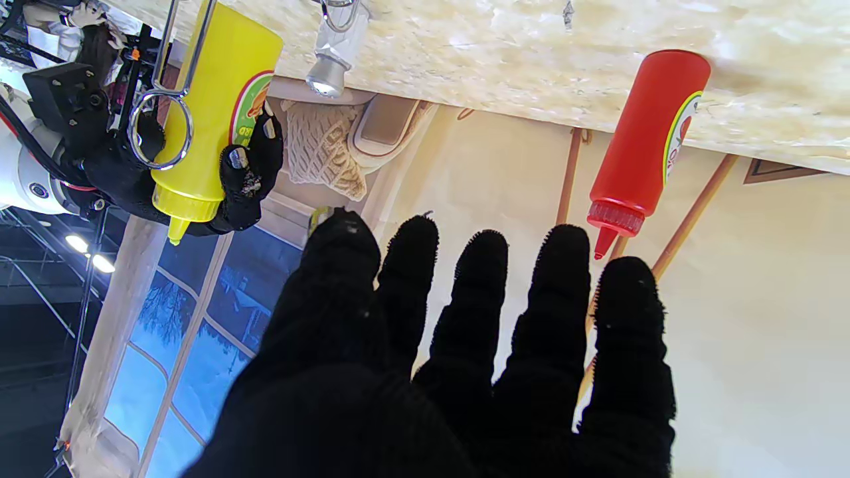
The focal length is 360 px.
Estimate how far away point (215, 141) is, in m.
0.225
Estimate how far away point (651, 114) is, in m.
0.263
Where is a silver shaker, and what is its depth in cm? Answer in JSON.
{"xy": [335, 50], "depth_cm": 33.9}
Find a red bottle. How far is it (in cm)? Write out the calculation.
Pixel: (641, 146)
Edge pixels: (599, 259), (682, 50)
Span in pixels = √((682 − 599)² + (259 − 50)²) = 225 px
True span ≈ 15.8 cm
Depth = focal length × true span ÷ span in pixels = 360 × 15.8 ÷ 225 = 25.3 cm
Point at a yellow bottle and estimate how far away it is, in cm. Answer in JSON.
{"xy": [212, 112], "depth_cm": 21.8}
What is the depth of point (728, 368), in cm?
38.1
